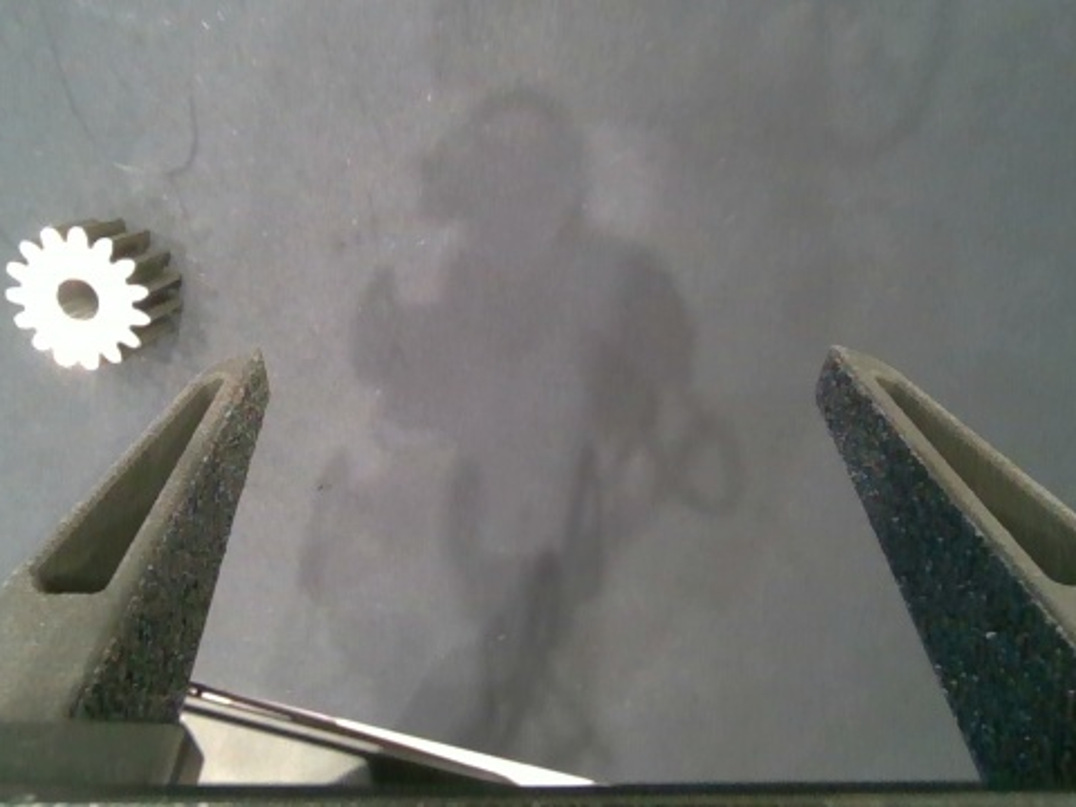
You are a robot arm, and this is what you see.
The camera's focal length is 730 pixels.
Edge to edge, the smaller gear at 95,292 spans 4.9 centimeters.
